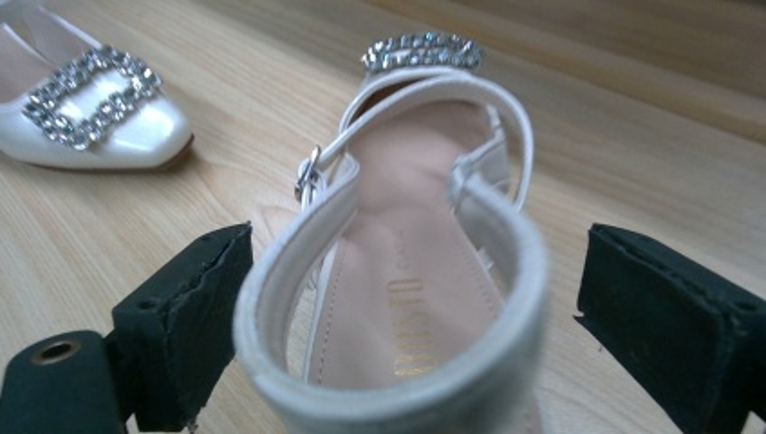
(1) Can you estimate how wide the jewelled buckle at (74, 134) actually is?
Solution: around 5.5 cm
(2) Pick the nearer of the shoe at (387, 337) and the jewelled buckle at (74, 134).
Solution: the shoe
(3) how far between the jewelled buckle at (74, 134) and the shoe at (387, 337)
Solution: around 17.7 cm
